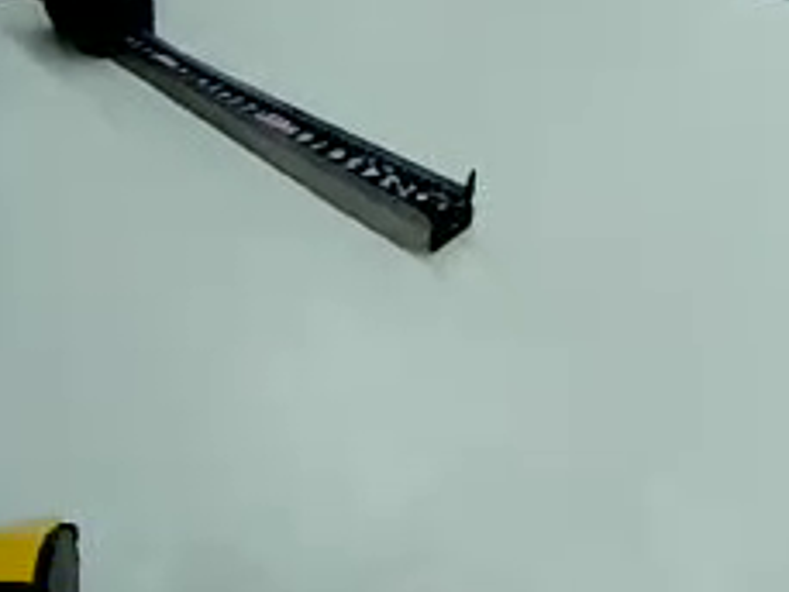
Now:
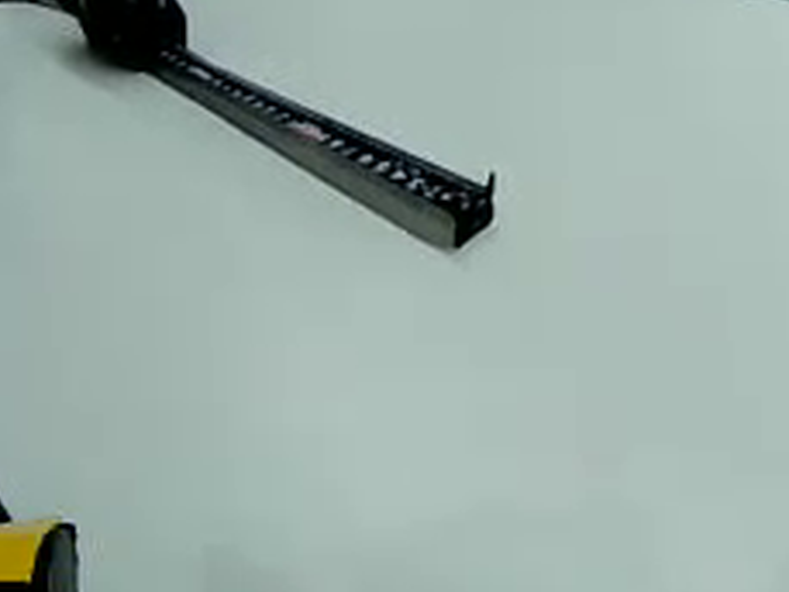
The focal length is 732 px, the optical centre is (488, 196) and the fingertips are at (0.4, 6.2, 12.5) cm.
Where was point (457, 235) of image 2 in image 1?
[433, 238]
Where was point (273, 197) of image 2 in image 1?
[242, 195]
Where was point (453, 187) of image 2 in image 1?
[429, 186]
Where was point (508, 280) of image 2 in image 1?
[488, 282]
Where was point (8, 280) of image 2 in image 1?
out of view
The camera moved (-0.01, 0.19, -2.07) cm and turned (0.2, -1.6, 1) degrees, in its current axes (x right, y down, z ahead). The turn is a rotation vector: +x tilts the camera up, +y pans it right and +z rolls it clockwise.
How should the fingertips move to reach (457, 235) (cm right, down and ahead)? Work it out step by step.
In image 1: (433, 238)
Lens distortion: small
Corrected for the turn = (433, 238) rotated by (-0.2, 1.6, -1) degrees = (454, 241)
Disparity in y = 241 − 235 = 6 px, too small to triangulate
Depth ≈ 29.3 cm
Right of the camera = (x − centre x) × depth / focal length = (457 − 488) × 29.3 / 732 = -1.2 cm
Down from the camera = (y − centre y) × depth / focal length = (235 − 196) × 29.3 / 732 = 1.6 cm
Offset = (right, down, depth) − fingertips = (-1.2, 1.6, 29.3) − (0.4, 6.2, 12.5) = (-1.6, -4.6, 16.8) cm
Would the fingertips close on that exact spot? no
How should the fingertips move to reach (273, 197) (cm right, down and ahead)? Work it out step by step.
In image 1: (242, 195)
Lens distortion: too large to triangulate
Depth ≈ 31.8 cm
Right of the camera ≈ -9.6 cm
Down from the camera ≈ 0.1 cm
Offset = (right, down, depth) − fingertips = (-9.6, 0.1, 31.8) − (0.4, 6.2, 12.5) = (-10.0, -6.1, 19.3) cm
Would the fingertips close on that exact spot? no
